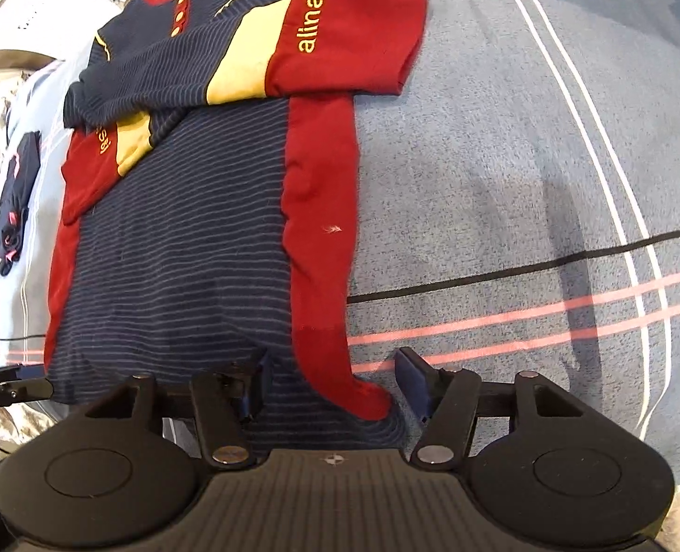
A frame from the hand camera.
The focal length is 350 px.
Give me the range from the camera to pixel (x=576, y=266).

5.9 inches

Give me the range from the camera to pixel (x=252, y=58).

7.9 inches

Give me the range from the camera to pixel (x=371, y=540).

1.5 inches

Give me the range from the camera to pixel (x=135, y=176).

9.9 inches

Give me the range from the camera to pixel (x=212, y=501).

1.7 inches

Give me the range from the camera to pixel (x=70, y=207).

11.0 inches

